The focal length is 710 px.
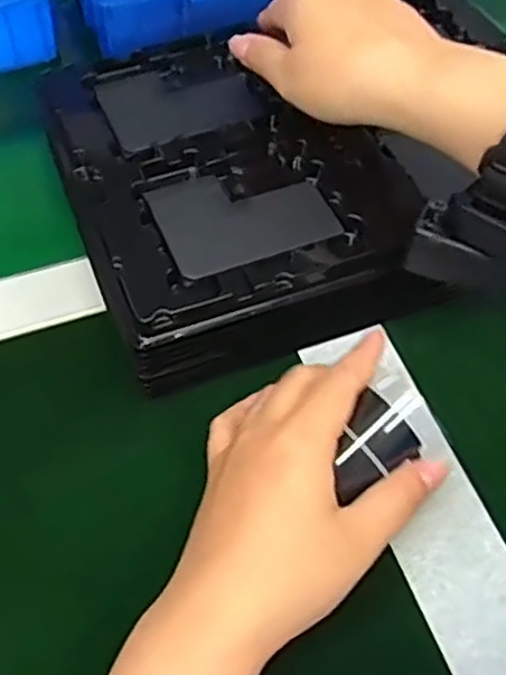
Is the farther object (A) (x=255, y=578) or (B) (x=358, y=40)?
(B) (x=358, y=40)

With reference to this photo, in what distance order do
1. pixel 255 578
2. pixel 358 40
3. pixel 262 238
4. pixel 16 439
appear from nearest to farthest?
pixel 255 578 < pixel 358 40 < pixel 262 238 < pixel 16 439

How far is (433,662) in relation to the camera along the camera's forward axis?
1.060ft

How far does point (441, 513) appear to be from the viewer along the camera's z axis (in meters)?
0.36

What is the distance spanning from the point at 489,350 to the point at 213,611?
0.21 m

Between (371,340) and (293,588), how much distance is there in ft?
0.38

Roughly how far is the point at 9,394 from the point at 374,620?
36.2cm

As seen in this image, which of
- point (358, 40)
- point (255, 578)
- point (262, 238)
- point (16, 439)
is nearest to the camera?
point (255, 578)

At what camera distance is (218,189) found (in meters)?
0.39

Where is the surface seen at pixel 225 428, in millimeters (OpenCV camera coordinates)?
(-14, 43, 344)

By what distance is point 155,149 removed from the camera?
399 mm

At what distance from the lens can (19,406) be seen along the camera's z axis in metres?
0.58

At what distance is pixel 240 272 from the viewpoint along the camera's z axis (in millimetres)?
355

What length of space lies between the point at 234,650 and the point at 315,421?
0.09 meters

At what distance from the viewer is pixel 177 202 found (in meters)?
0.39

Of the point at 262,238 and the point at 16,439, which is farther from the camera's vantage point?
the point at 16,439

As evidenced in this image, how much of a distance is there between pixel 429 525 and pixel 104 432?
322mm

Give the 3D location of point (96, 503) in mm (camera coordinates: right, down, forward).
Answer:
(-130, 137, 586)

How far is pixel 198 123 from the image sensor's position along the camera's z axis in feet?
1.37

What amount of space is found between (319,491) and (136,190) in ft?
0.64

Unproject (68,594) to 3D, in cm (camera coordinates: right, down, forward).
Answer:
(-14.4, 20.1, 55.1)

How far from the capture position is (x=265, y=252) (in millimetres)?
362
